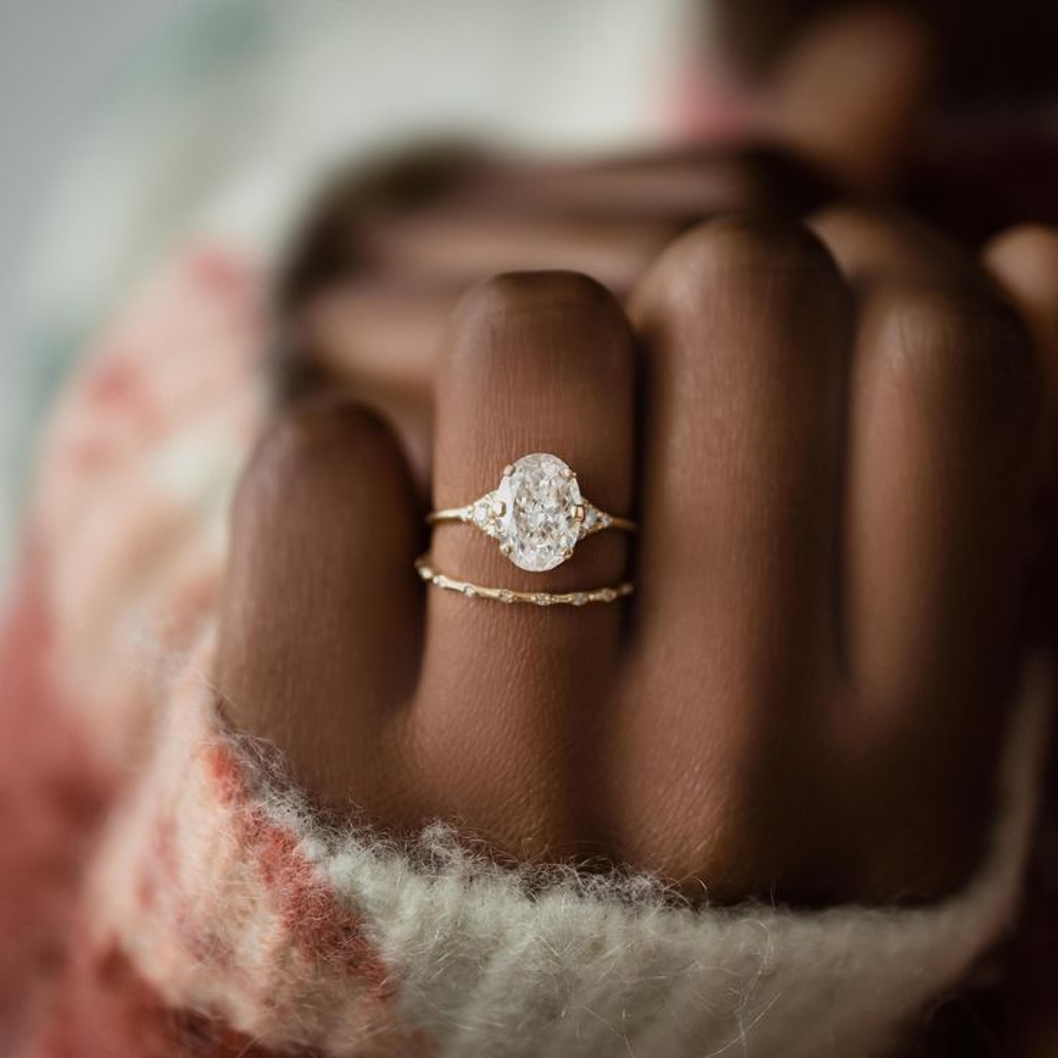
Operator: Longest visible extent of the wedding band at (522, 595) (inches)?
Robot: Around 0.8 in long.
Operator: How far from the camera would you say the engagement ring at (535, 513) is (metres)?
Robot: I'd estimate 0.164 m.
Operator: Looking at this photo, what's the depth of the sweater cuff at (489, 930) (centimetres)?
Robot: The sweater cuff at (489, 930) sits about 16.5 cm away.
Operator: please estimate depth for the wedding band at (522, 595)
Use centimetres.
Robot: I'd say 16.5 cm.
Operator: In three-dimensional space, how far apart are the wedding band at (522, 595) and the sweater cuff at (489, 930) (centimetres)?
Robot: Straight line: 3.0 cm.
